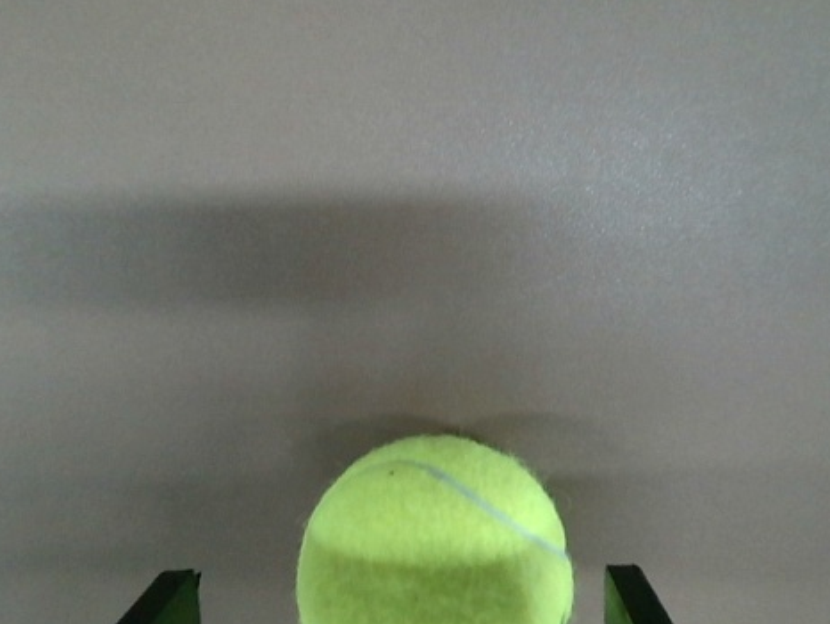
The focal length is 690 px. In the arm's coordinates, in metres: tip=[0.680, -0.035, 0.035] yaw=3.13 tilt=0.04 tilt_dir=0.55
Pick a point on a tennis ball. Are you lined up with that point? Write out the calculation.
Tennis ball: pixel (437, 580)
Going straight down, the gripper lands at: (402, 580)
Gap right in the picture ≈ 0.009 m
Gap up in the picture ≈ 0.006 m
Picture right, in the arm's axes = (cos(yaw), sin(yaw)) = (cos(3.13), sin(3.13)) = (-1.000, 0.012)
Picture up, in the arm's axes = (-sin(yaw), cos(yaw)) = (-0.012, -1.000)
Move = gap right × picture right + gap up × picture up = 0.009 × (-1.000, 0.012) + 0.006 × (-0.012, -1.000) = (-0.009, -0.006) m
Target = tip + move = (0.680, -0.035) + (-0.009, -0.006) = (0.671, -0.041) m
Length of the move = √((-0.009)² + (-0.006)²) = 0.011 m
Lined up (within 0.02 m)? 0.011 < 0.02, so yes
